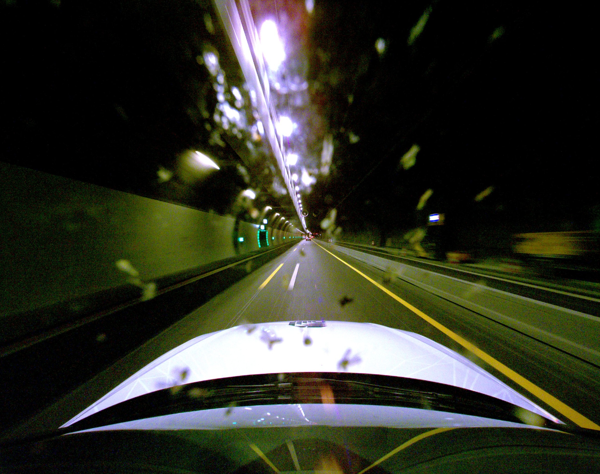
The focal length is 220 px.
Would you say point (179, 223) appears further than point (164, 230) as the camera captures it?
Yes

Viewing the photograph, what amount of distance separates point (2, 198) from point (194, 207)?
7.33m

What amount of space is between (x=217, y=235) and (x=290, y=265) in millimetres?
6507

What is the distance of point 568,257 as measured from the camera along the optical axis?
7.35 m

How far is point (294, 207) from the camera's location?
28.5 meters

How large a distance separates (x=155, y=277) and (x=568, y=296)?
1247 centimetres

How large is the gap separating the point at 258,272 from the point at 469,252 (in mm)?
11241

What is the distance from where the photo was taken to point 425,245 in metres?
14.6

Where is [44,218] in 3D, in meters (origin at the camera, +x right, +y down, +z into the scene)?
(-6.03, -0.40, 5.21)

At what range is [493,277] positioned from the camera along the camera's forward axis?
25.7 ft

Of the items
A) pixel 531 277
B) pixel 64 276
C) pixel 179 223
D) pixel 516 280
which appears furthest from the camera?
pixel 179 223

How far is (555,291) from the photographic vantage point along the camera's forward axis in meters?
5.97

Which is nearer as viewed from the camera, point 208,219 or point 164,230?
point 164,230

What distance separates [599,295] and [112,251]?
1337 cm

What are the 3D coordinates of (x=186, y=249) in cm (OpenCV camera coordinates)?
(-594, 68, 1137)

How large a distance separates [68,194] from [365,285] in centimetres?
828

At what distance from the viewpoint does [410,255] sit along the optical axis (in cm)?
1679

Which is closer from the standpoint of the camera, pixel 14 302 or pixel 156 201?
pixel 14 302

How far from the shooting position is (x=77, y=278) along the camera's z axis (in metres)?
5.84

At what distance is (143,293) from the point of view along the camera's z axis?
6047 millimetres

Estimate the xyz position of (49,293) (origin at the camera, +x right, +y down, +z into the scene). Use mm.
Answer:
(-5818, 1307, 5126)

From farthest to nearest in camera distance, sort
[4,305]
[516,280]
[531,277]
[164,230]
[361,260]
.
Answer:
1. [361,260]
2. [164,230]
3. [531,277]
4. [516,280]
5. [4,305]

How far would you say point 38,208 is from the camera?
5.08 meters
